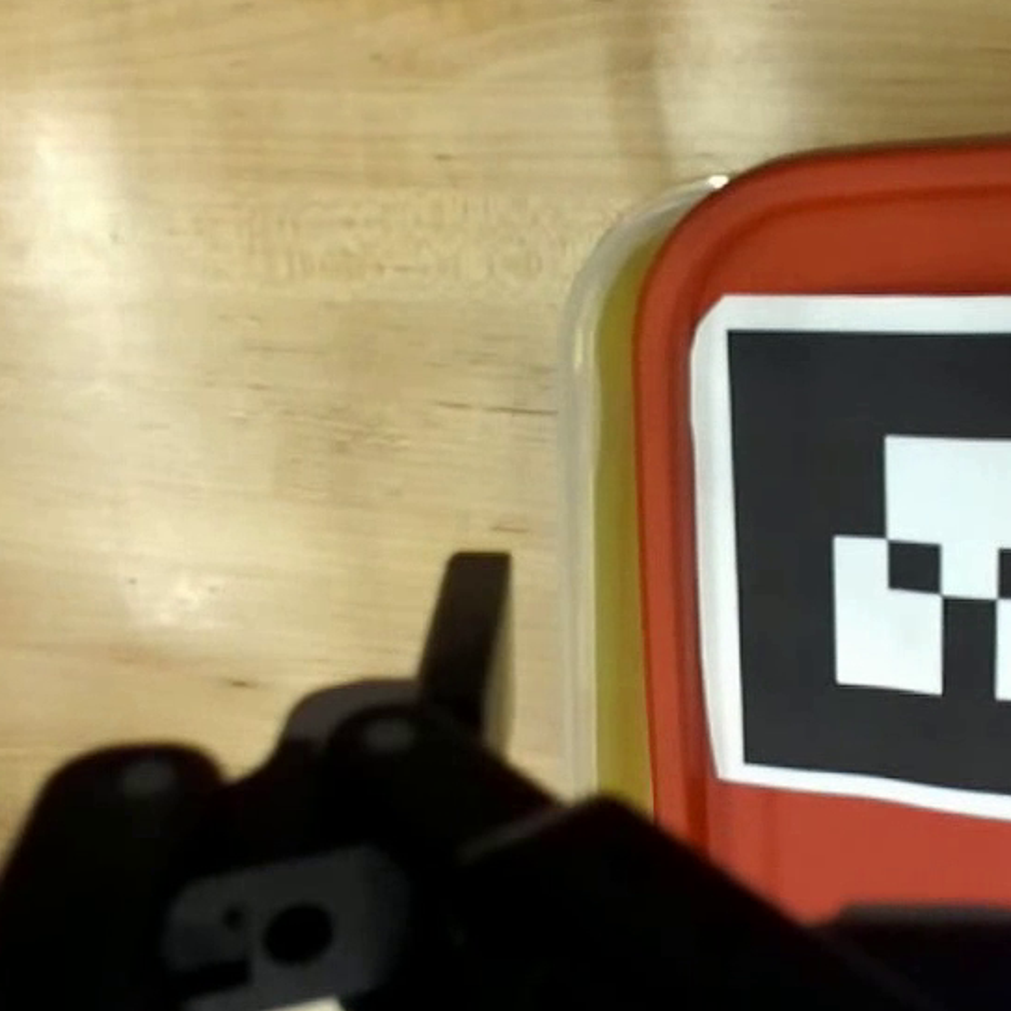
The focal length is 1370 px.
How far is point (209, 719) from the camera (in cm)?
37.5
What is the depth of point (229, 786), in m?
0.113
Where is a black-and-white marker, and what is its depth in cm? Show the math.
Pixel: (991, 462)
Edges: (987, 296), (987, 814)
Apparent span = 814 - 296 = 518 px
True span ≈ 9.4 cm
Distance = focal length * true span / apparent span = 1370 * 9.4 / 518 = 24.9 cm
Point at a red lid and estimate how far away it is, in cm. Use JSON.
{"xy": [859, 220], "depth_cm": 22.7}
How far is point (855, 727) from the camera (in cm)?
25.3
